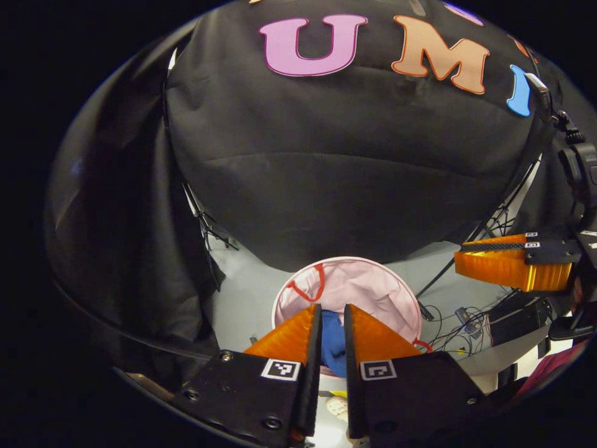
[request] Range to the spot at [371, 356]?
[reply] 7.1 centimetres
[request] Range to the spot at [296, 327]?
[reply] 11.2 centimetres
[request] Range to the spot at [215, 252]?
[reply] 76.1 centimetres
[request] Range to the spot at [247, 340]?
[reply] 53.1 centimetres
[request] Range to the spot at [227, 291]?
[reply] 66.5 centimetres
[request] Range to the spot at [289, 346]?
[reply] 9.0 centimetres
